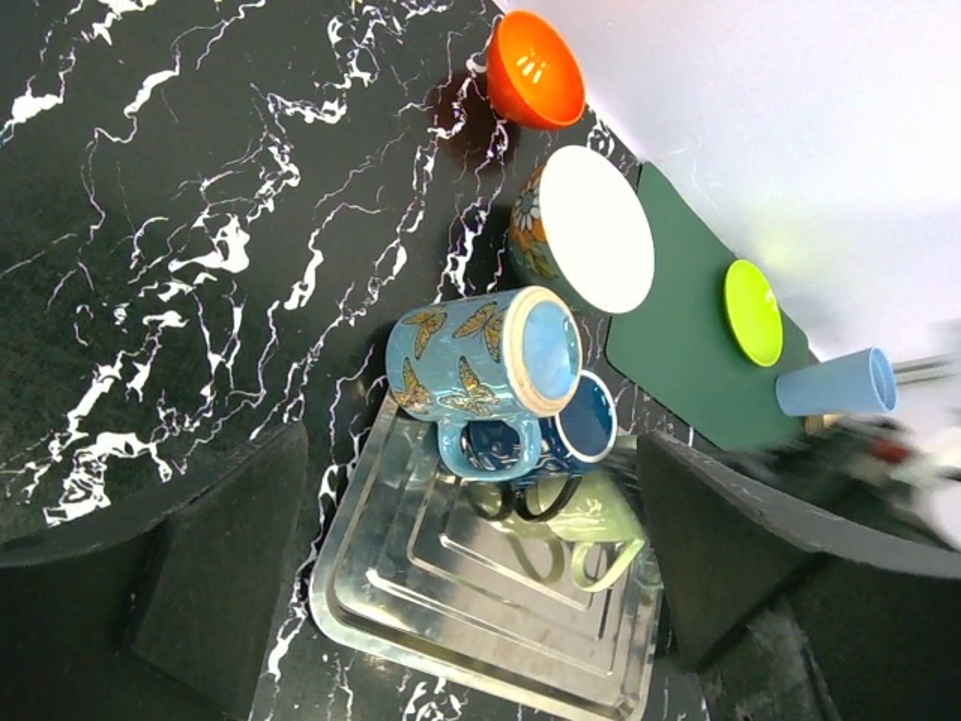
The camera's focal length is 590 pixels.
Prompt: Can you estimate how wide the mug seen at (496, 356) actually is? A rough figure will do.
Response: 13 cm.

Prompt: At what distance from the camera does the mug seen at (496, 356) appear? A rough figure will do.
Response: 35 cm.

